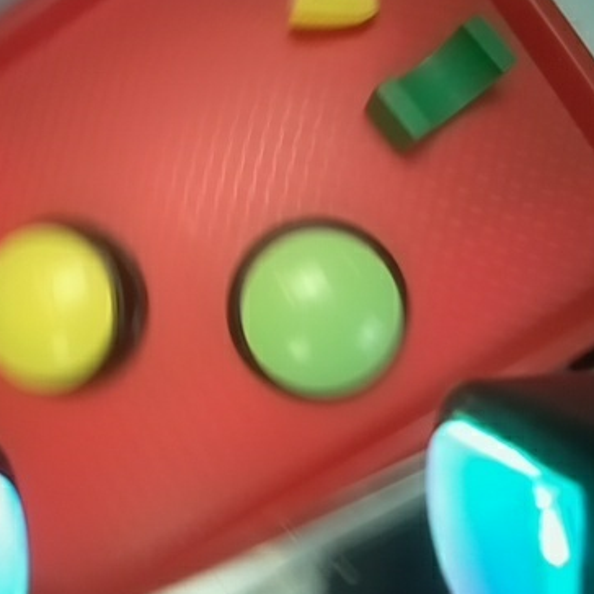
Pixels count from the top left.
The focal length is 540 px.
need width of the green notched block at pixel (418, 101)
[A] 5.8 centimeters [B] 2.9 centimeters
[B] 2.9 centimeters
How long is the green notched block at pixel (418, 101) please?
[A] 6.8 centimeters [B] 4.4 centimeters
[A] 6.8 centimeters
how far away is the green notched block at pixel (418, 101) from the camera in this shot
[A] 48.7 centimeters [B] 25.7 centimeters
[B] 25.7 centimeters
